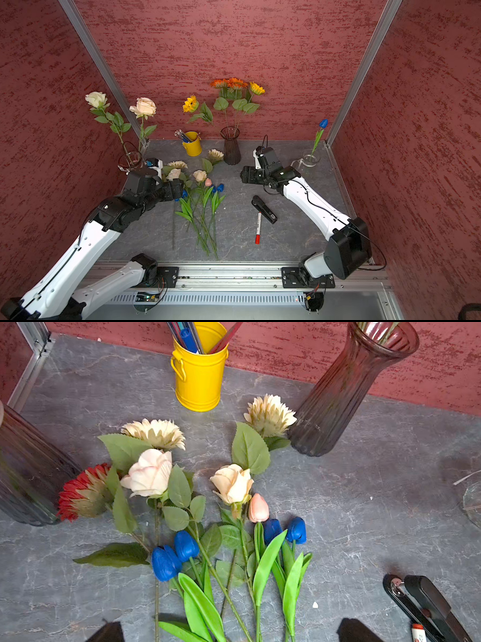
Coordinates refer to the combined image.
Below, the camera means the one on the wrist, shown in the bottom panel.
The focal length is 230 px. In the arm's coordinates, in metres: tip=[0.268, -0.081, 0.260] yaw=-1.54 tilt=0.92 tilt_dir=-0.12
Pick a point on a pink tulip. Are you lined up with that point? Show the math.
Pink tulip: at (258, 507)
Spot straight below the gripper: (198, 621)
Error right in the image ≈ 0.088 m
Error up in the image ≈ 0.154 m
Image right, in the arm's axes = (cos(yaw), sin(yaw)) = (cos(-1.54), sin(-1.54)) = (0.031, -1.000)
Image up, in the arm's axes = (-sin(yaw), cos(yaw)) = (1.000, 0.031)
Move = error right * image right + error up * image up = 0.088 * (0.031, -1.000) + 0.154 * (1.000, 0.031) = (0.157, -0.083) m
New position = tip + move = (0.268, -0.081) + (0.157, -0.083) = (0.425, -0.164) m
Distance to move = sqrt(0.157^2 + (-0.083)^2) = 0.178 m
Lined up (within 0.02 m)? 0.178 >= 0.02, so no
